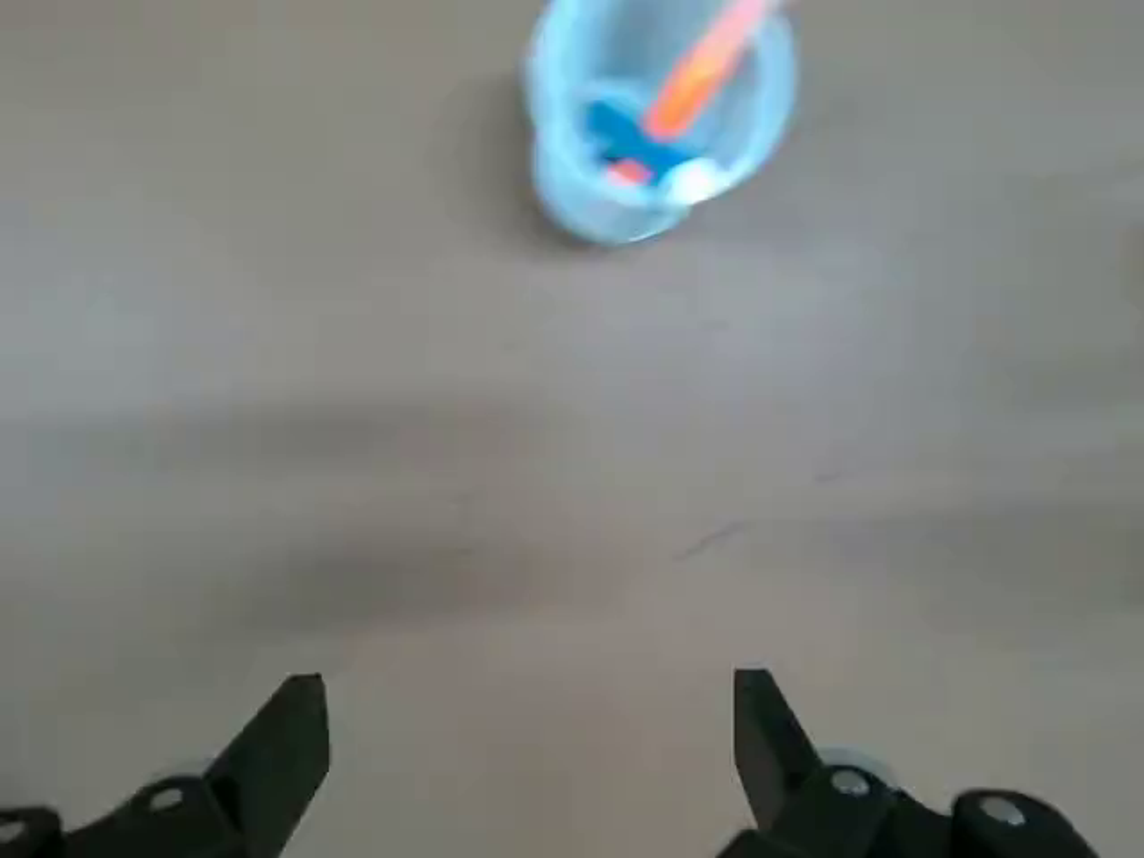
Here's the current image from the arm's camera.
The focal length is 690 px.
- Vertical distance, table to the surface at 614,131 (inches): 2.6
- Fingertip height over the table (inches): 8.1
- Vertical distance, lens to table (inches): 14.0
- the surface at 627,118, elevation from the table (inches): 2.6
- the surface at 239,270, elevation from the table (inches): 0.0
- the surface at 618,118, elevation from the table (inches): 2.6
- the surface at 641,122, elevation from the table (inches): 2.8
